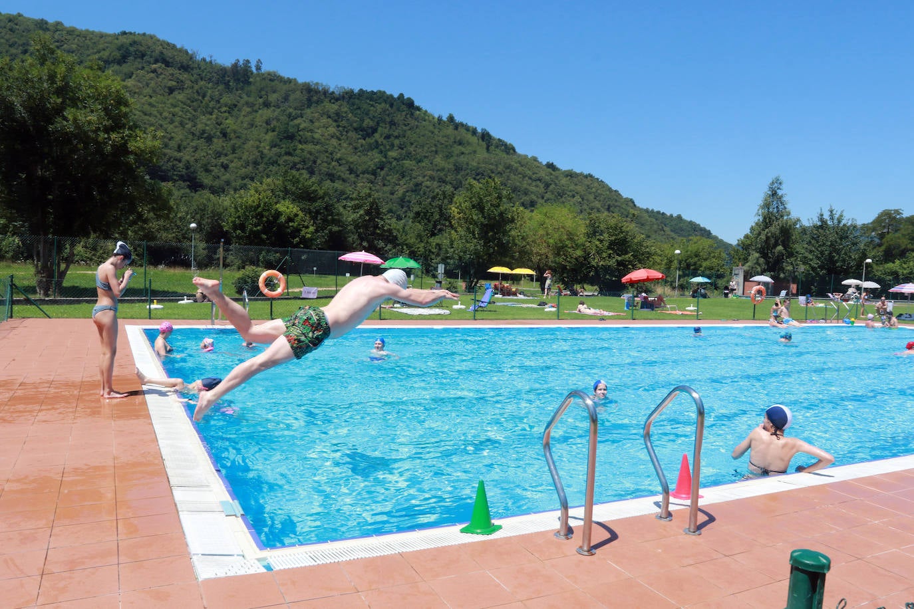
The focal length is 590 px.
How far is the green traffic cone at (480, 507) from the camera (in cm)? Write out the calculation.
Opposite edges: (481, 479), (481, 535)
Actual size ≈ 37.7 cm
Size in pixels = 535 - 479 = 56 px
Distance from the camera = focal length × actual size / size in pixels = 590 × 37.7 / 56 = 397.2 cm
